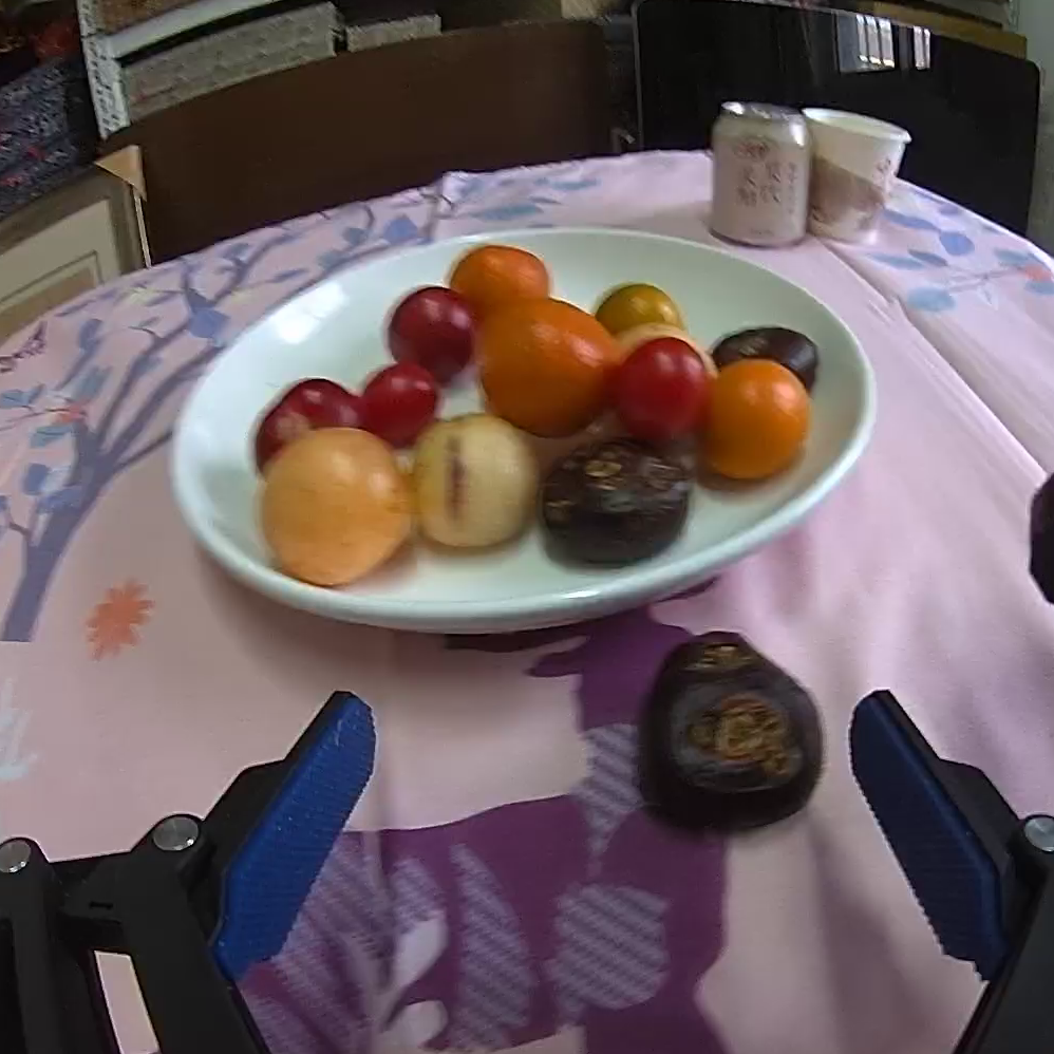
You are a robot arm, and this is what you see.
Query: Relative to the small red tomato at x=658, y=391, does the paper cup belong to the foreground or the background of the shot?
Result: the background
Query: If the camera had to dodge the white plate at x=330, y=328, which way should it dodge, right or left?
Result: right
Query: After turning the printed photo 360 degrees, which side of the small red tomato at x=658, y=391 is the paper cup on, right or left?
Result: right
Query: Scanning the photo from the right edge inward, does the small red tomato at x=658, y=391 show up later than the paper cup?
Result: yes
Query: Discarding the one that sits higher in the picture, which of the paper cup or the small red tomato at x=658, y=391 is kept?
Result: the small red tomato
